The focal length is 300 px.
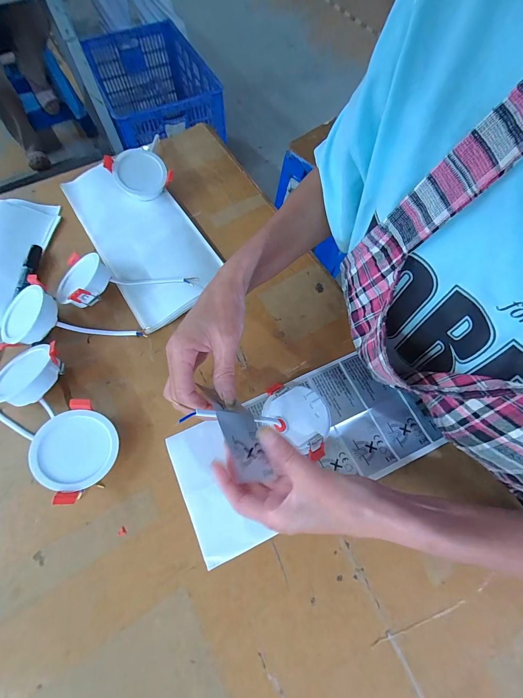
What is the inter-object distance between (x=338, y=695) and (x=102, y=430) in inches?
11.85

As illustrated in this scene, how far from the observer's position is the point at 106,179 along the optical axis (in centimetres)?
44.7

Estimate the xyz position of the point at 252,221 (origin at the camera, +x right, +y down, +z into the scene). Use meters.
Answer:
(-0.014, -0.191, 0.446)

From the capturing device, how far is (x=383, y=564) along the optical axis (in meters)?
0.277

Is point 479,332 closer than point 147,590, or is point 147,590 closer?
point 479,332

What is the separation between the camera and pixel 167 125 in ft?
4.469

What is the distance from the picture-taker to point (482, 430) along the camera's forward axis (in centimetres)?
20.1

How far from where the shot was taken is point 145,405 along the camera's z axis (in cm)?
33.0

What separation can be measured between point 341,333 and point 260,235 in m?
0.152

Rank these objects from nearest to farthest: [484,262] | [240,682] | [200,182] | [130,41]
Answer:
[484,262]
[240,682]
[200,182]
[130,41]

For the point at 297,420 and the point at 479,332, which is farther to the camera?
the point at 297,420

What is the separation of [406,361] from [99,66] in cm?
227.5

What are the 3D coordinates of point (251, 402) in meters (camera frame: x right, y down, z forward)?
(-0.011, 0.060, 0.335)

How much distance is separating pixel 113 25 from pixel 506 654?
2.837 metres

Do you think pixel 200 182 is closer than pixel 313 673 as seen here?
No

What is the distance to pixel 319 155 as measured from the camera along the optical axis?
1.079 ft

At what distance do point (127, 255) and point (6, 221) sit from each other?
171 millimetres

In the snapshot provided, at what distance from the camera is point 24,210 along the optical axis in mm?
429

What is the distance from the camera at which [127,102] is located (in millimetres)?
1735

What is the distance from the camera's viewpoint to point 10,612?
26.0 centimetres

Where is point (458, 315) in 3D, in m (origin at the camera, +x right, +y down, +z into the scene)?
(0.129, -0.022, 0.196)

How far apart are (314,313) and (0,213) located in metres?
0.452

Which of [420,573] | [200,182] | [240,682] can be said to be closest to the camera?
[240,682]
